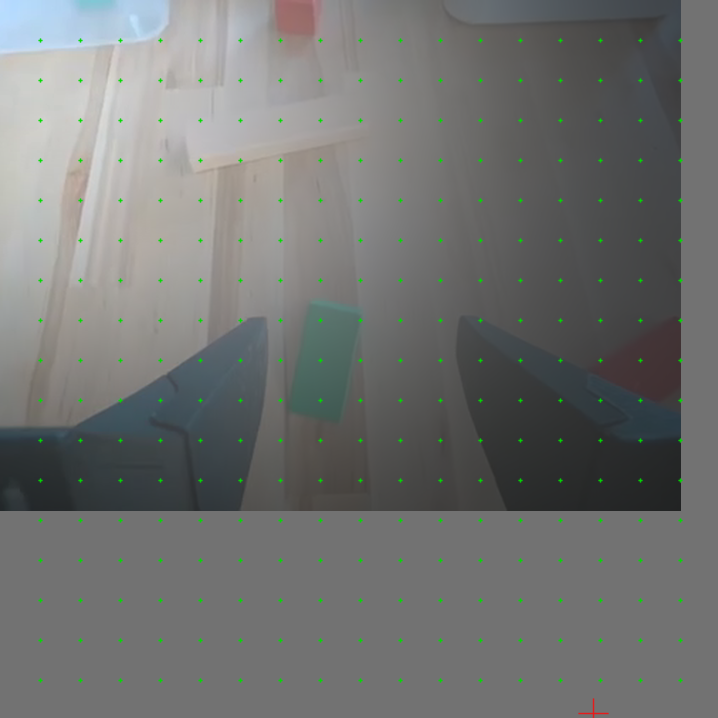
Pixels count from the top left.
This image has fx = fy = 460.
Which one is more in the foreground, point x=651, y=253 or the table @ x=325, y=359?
table @ x=325, y=359

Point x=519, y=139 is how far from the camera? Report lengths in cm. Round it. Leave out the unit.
32

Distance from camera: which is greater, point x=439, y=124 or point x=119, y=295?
point x=439, y=124

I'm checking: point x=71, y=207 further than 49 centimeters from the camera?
No

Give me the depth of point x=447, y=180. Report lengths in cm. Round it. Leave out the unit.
31

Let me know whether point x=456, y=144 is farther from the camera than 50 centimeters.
No

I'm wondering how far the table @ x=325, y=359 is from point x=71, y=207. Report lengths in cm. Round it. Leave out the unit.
20

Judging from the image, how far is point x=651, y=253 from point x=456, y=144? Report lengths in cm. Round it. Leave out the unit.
14

